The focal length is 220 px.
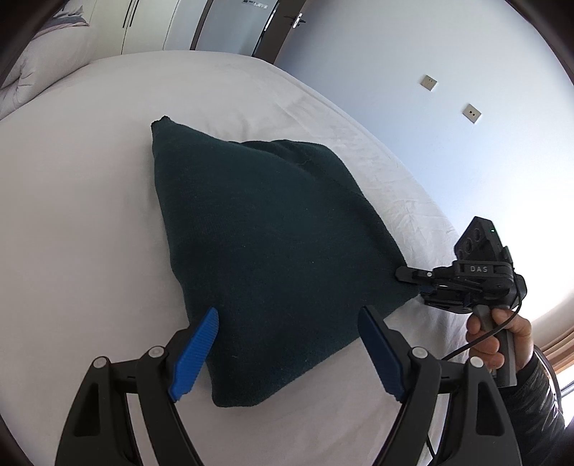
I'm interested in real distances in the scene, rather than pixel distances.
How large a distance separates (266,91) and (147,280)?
590mm

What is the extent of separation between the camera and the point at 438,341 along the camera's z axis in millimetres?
239

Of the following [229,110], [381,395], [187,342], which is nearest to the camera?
[187,342]

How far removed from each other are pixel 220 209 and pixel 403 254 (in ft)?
0.860

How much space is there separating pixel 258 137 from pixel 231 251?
0.256m

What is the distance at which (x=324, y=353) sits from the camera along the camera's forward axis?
0.526 feet

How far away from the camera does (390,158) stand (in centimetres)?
48.7

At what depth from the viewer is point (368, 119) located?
1253 millimetres

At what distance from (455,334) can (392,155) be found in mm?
456

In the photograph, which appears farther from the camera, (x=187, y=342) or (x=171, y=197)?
(x=171, y=197)

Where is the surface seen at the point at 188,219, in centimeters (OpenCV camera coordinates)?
(-7.7, -2.1, 15.7)

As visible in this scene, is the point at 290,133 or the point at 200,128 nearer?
the point at 200,128

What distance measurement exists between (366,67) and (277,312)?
1.706 metres

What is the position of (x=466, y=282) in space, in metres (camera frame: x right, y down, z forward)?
(0.201, 0.041, 0.187)

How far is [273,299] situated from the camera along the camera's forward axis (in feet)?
0.514

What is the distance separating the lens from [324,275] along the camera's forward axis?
19.5cm

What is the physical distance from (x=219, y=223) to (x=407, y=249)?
0.277 metres

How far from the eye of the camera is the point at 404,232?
326 millimetres

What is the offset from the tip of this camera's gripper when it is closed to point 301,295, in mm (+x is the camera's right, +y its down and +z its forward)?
(11, 5, 42)

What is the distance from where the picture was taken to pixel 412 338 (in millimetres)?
222

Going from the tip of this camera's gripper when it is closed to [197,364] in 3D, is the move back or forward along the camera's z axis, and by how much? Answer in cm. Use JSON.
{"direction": "back", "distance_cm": 4.9}

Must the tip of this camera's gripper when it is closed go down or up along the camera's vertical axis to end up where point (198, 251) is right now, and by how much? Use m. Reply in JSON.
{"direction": "up", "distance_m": 0.031}

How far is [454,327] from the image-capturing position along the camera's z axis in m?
0.271

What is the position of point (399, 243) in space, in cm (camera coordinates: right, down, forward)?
(16.9, -0.4, 30.5)

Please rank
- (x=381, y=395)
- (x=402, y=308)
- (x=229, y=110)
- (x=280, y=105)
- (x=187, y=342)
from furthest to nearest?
1. (x=280, y=105)
2. (x=229, y=110)
3. (x=402, y=308)
4. (x=381, y=395)
5. (x=187, y=342)

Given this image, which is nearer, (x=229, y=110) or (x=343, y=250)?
(x=343, y=250)

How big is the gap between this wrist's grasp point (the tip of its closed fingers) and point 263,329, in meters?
0.029
